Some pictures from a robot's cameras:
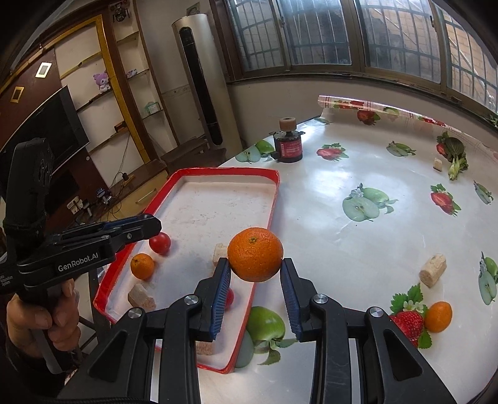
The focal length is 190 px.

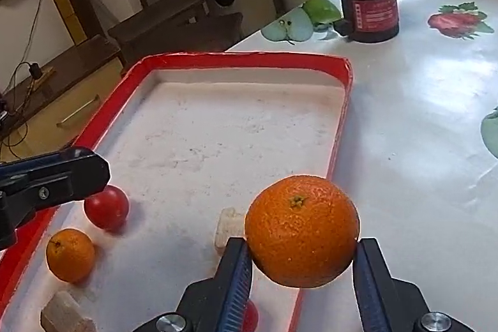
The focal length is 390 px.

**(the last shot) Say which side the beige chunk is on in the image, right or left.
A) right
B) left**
B) left

